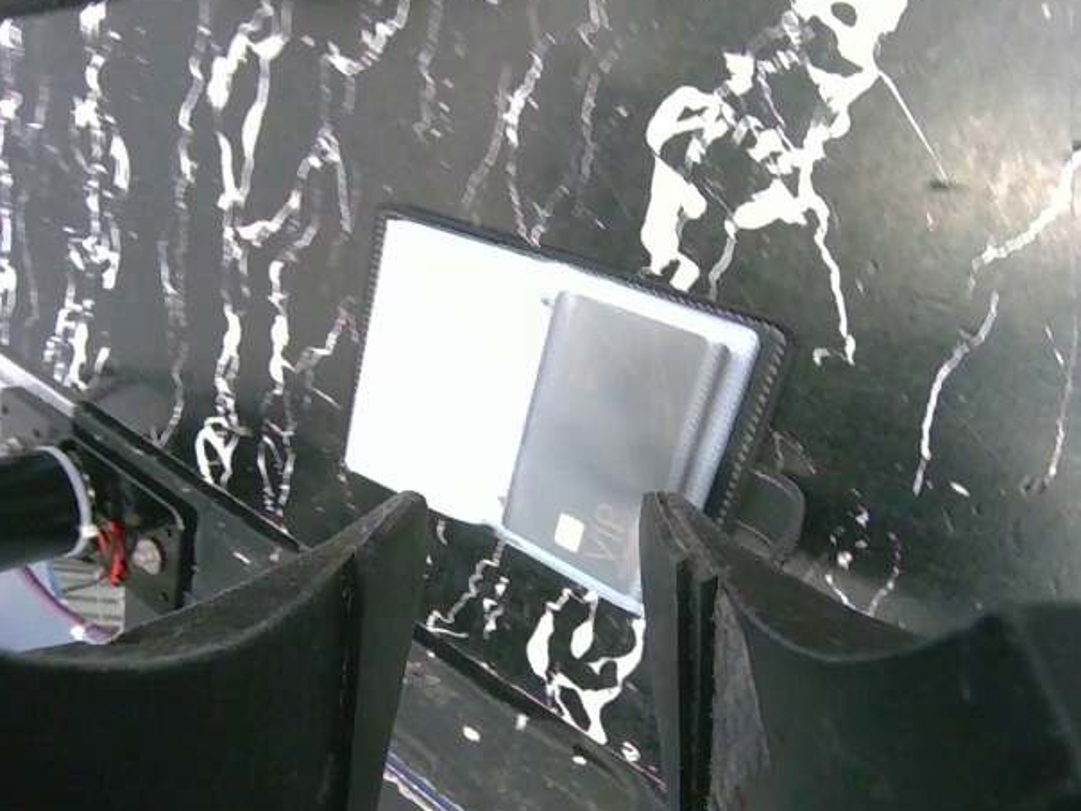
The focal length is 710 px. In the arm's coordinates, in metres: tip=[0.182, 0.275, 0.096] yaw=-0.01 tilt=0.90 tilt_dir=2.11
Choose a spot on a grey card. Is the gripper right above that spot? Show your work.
Grey card: at (614, 437)
Spot straight below the gripper: (669, 451)
Gap right in the image ~ -0.017 m
Gap up in the image ~ 0.003 m
Image right, in the arm's axes = (cos(yaw), sin(yaw)) = (cos(-0.01), sin(-0.01)) = (1.000, -0.010)
Image up, in the arm's axes = (-sin(yaw), cos(yaw)) = (0.010, 1.000)
Move = gap right * image right + gap up * image up = -0.017 * (1.000, -0.010) + 0.003 * (0.010, 1.000) = (-0.017, 0.003) m
Target = tip + move = (0.182, 0.275) + (-0.017, 0.003) = (0.165, 0.278) m
Distance to move = sqrt((-0.017)**2 + 0.003**2) = 0.017 m
Lined up (within 0.02 m)? 0.017 < 0.02, so yes
